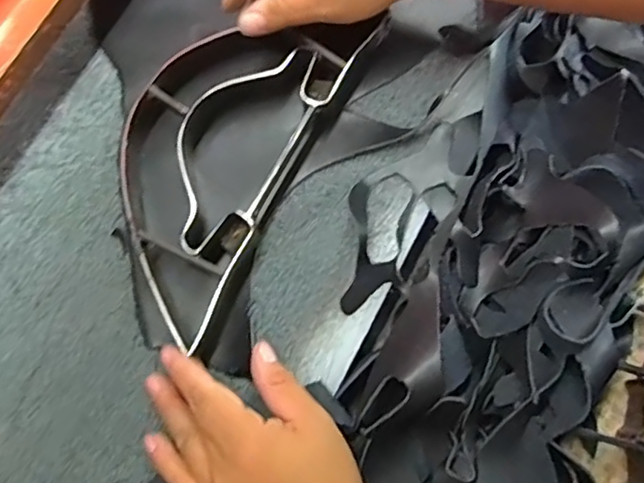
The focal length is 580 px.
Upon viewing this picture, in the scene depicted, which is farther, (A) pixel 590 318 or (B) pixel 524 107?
(B) pixel 524 107

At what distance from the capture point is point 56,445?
385 mm

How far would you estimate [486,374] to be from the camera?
37.6 centimetres

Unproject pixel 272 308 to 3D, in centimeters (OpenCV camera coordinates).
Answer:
(-3.3, 4.3, 39.6)

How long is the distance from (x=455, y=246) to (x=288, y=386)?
0.14 meters

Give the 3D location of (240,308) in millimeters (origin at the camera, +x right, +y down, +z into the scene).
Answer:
(-55, 44, 404)

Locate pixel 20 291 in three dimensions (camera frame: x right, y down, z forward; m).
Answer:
(-0.201, 0.032, 0.404)

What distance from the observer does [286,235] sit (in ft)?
1.33

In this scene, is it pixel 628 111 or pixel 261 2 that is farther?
pixel 628 111

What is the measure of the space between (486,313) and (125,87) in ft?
1.00

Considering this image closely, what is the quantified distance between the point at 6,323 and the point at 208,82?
0.693 ft

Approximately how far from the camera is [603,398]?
0.39 meters

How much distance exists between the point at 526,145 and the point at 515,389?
16.8cm

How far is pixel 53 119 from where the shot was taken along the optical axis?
16.86 inches

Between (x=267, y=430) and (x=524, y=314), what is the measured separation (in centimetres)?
17.3

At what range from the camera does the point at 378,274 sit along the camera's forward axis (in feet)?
1.27

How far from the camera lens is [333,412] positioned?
0.36 metres

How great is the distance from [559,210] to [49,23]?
351 millimetres

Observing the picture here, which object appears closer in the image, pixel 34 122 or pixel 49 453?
pixel 49 453

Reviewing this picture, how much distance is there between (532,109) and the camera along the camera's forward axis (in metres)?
0.43

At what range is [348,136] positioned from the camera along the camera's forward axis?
0.42 m
